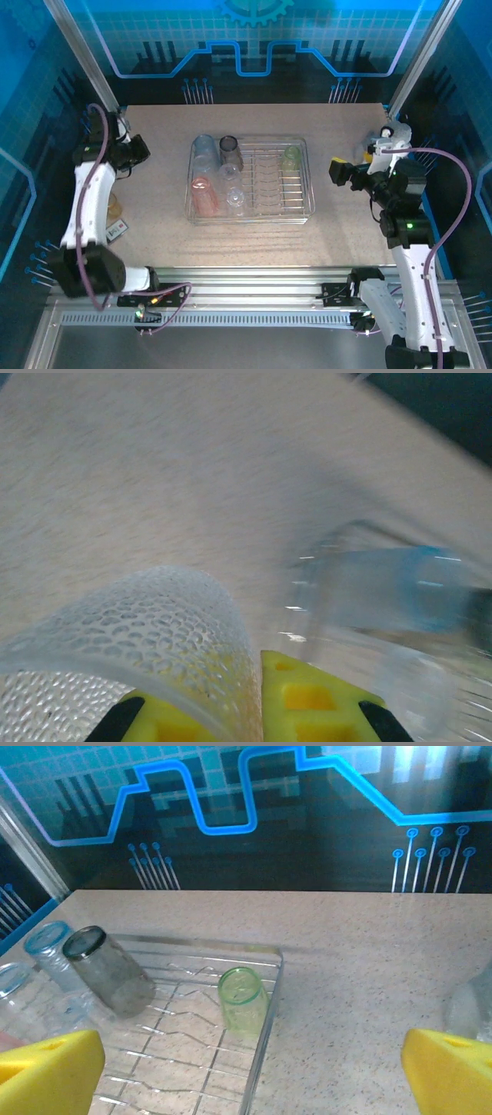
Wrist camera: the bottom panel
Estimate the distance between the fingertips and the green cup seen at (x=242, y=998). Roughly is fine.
11 in
